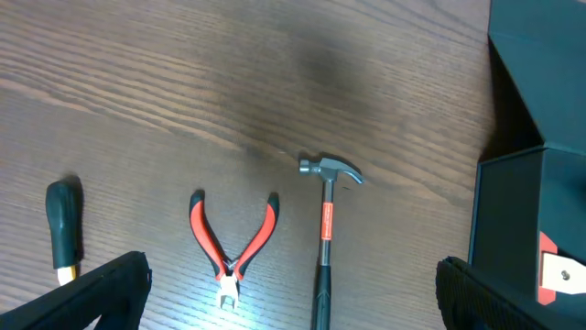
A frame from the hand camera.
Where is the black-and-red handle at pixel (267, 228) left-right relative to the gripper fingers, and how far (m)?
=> left by 0.025 meters
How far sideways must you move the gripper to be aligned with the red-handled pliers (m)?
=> left by 0.061 meters
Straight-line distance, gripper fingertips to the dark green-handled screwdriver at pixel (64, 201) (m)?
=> about 0.265 meters
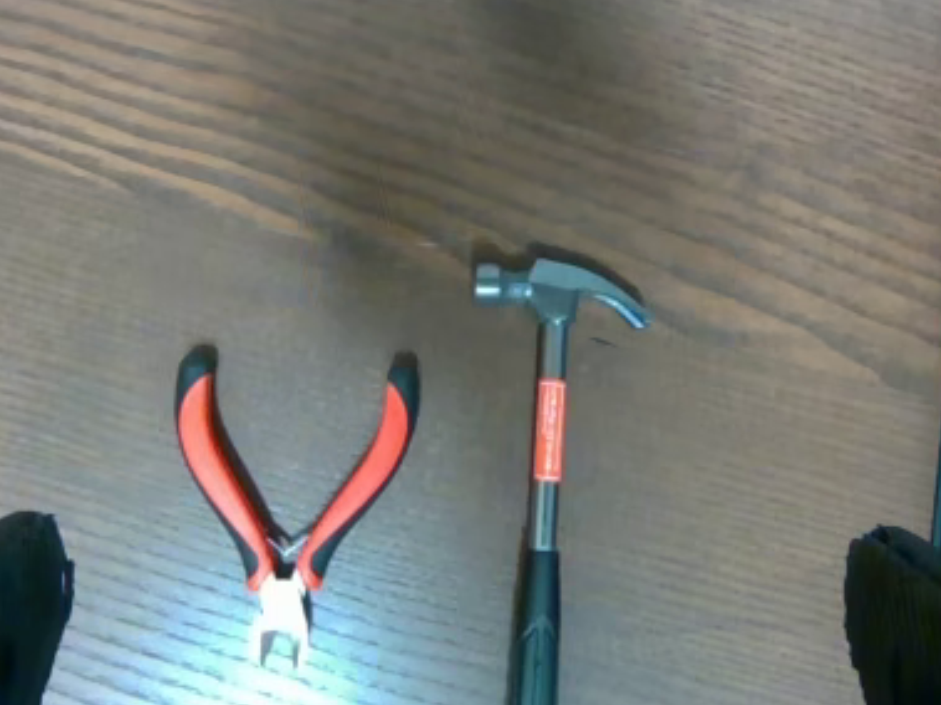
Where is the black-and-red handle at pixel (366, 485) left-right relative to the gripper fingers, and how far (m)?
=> left by 0.033 meters
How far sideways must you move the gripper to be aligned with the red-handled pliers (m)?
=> left by 0.061 meters
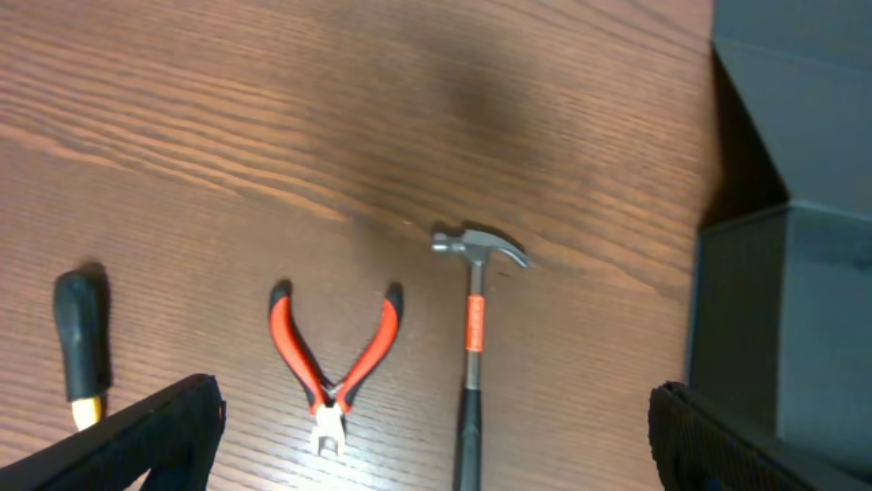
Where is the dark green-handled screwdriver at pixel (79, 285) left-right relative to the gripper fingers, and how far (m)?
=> left by 0.215 meters
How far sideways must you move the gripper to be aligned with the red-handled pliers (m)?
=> left by 0.067 meters
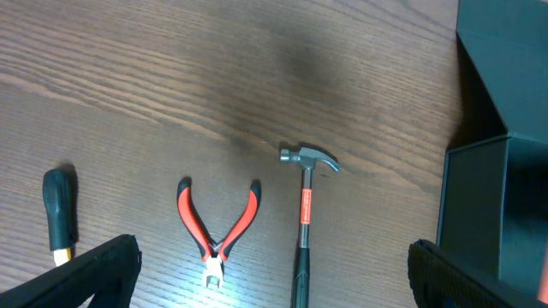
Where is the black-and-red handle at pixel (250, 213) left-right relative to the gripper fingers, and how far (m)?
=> left by 0.025 meters
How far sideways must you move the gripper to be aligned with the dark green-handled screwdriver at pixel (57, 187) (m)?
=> left by 0.207 meters
